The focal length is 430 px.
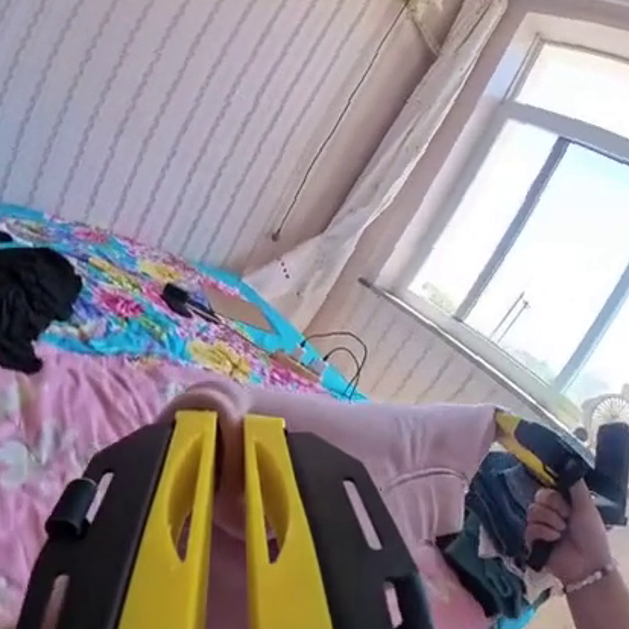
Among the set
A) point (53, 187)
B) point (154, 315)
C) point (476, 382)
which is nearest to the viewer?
point (154, 315)

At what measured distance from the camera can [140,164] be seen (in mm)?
1709

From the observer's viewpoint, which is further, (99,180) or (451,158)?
(451,158)

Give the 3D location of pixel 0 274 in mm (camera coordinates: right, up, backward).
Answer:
(-699, 126, -811)

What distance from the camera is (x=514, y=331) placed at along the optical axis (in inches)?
76.79

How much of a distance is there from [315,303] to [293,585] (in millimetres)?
2261

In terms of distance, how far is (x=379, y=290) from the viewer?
225.0cm

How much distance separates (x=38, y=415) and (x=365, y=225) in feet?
6.08

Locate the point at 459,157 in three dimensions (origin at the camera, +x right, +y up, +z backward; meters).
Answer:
(0.770, 0.839, -2.188)

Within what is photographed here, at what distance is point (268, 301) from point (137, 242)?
70.9cm

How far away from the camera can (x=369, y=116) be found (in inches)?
88.49

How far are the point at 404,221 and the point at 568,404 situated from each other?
117.3 cm

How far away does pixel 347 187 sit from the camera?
238.6 cm

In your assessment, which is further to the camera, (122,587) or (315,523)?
(315,523)

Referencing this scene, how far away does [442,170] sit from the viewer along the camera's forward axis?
2158 millimetres

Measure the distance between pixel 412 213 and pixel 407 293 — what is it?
41.8cm

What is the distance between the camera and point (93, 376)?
28.21 inches

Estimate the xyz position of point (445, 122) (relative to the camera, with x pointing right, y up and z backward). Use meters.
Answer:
(0.707, 1.023, -2.168)

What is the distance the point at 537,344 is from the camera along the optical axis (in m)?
1.86

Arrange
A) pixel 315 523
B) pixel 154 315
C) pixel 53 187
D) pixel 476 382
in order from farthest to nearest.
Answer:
pixel 476 382, pixel 53 187, pixel 154 315, pixel 315 523

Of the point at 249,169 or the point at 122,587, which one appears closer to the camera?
the point at 122,587

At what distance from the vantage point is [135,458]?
0.290 feet

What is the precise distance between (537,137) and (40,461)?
252.1 cm
